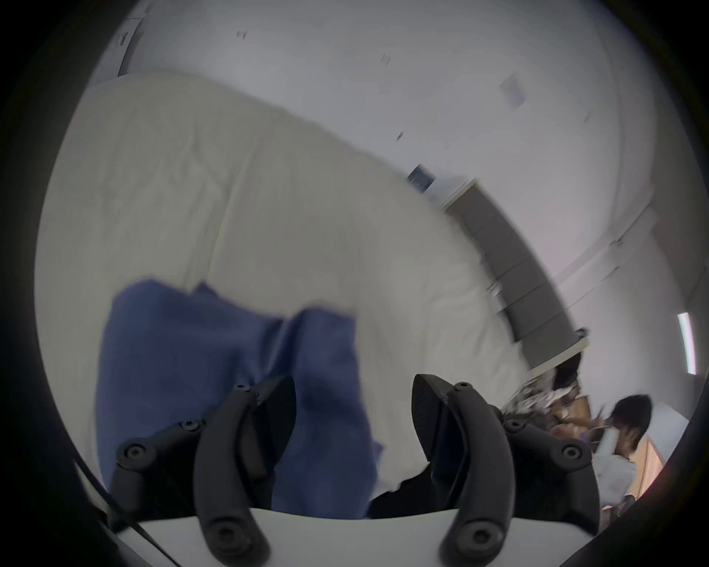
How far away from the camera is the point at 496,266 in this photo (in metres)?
0.953

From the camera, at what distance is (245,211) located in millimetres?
260

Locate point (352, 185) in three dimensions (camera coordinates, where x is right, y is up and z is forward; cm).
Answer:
(-0.8, 29.8, 58.9)

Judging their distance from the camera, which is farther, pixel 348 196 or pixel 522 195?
pixel 522 195

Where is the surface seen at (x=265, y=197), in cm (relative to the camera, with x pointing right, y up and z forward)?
(-14.5, 14.1, 30.3)

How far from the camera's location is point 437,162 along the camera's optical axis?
1.118 m

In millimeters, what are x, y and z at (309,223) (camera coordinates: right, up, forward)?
(-78, 105, 344)

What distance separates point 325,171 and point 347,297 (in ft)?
1.313

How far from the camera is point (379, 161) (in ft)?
3.505

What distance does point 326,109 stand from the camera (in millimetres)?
778

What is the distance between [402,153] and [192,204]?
117.1cm

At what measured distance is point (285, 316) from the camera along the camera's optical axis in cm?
22.4

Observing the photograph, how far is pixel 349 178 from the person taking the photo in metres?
0.616

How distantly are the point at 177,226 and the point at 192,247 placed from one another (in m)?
0.037

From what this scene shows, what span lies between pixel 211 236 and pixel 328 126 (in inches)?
38.55

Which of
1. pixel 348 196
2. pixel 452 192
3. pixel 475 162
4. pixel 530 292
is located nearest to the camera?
pixel 348 196

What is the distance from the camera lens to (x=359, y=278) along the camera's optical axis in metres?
0.350

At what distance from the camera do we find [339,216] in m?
0.428

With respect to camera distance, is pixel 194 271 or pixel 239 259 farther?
pixel 239 259

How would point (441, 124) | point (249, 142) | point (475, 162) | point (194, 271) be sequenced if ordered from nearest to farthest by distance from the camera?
point (194, 271) → point (249, 142) → point (441, 124) → point (475, 162)

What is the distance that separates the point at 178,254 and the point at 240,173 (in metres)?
0.200

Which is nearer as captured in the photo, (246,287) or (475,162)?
(246,287)

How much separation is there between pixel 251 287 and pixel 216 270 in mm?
44
